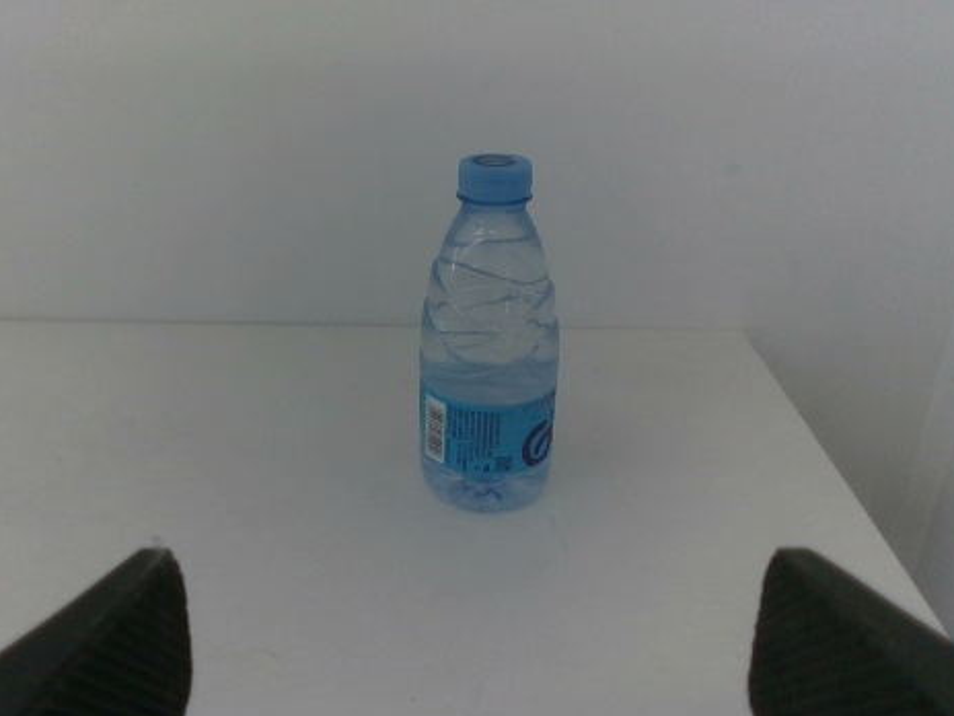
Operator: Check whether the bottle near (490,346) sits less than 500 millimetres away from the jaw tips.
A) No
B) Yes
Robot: B
